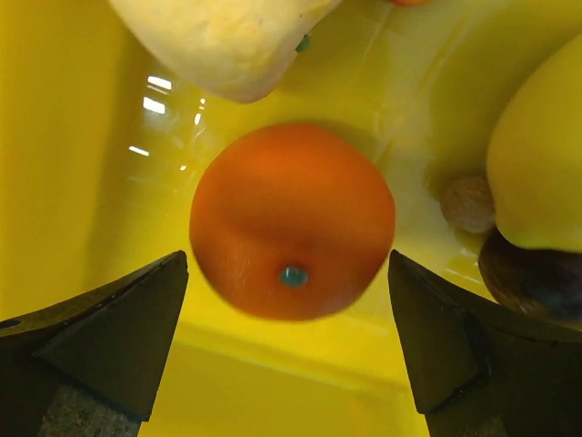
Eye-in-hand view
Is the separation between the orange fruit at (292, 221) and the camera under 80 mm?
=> Nope.
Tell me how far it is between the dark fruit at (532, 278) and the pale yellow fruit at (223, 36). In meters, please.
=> Approx. 0.146 m.
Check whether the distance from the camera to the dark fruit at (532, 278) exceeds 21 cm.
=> Nope.
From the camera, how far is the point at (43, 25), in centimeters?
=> Approx. 8.6 cm.
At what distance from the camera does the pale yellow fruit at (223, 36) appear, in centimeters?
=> Approx. 7.7 cm.
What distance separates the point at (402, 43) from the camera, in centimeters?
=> Approx. 13.0 cm.
